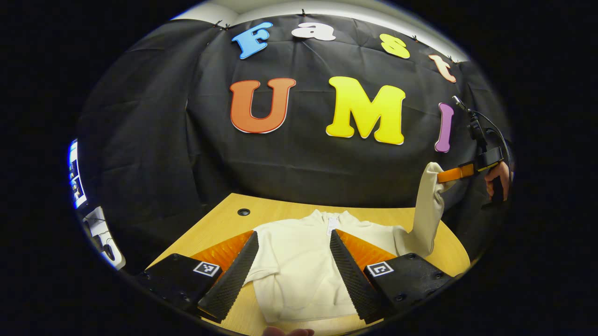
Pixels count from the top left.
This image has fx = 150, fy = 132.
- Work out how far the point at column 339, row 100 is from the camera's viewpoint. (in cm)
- approx. 50.0 centimeters
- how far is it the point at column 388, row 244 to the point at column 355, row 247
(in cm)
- approx. 38.5 centimeters
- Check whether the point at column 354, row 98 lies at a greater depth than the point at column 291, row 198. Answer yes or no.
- no
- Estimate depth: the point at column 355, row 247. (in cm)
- approx. 10.4 centimeters
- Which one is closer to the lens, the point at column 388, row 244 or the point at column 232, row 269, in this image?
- the point at column 232, row 269
